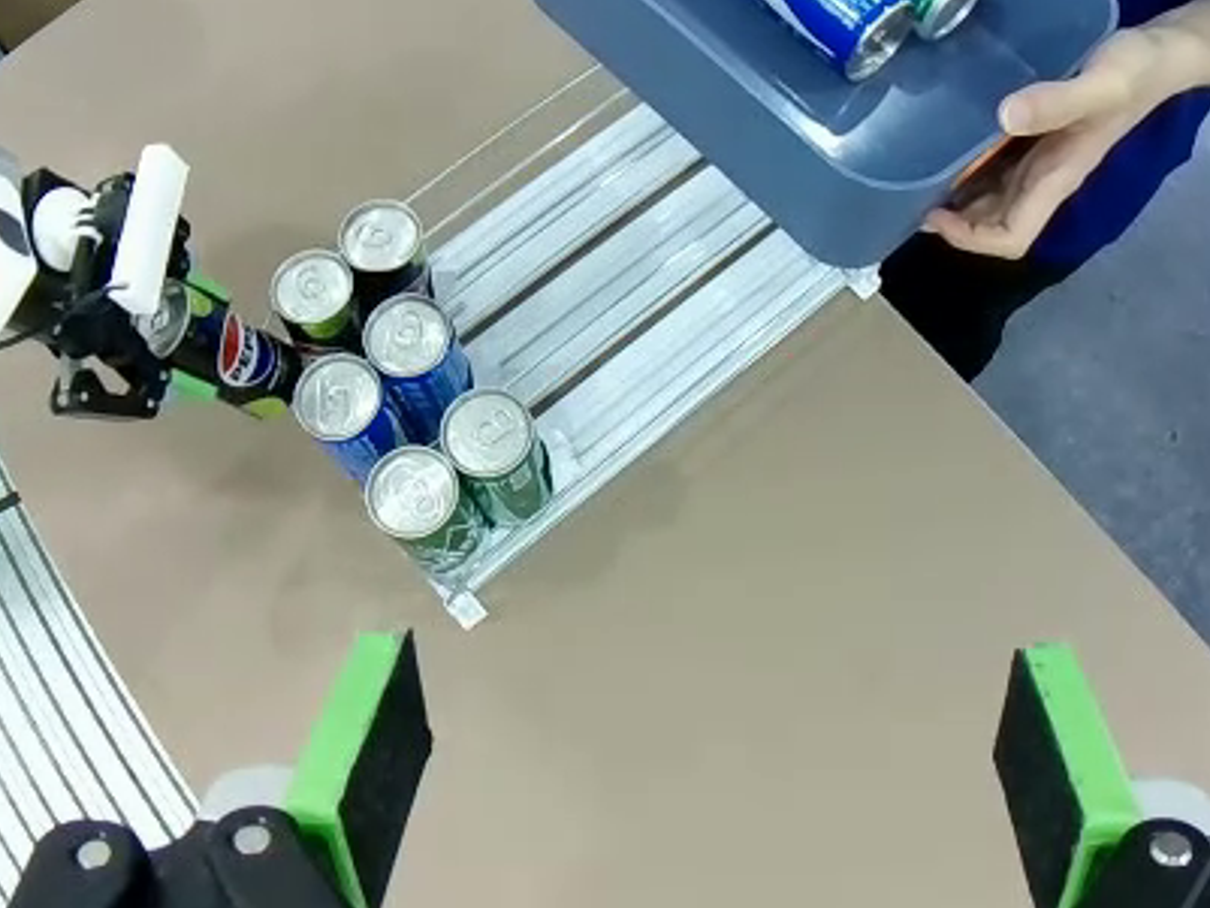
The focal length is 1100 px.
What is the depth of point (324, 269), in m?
0.642
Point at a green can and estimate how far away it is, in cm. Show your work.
Pixel: (493, 441)
Edge pixels: (465, 477), (536, 431)
Size in the image = sqrt((536 - 465)^2 + (477 - 431)^2) = 85 px
Real size: about 4.6 cm
Distance from the camera = focal length * real size / size in the image = 1100 * 4.6 / 85 = 59.5 cm
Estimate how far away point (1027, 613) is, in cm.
70.6
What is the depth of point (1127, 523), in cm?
164.9
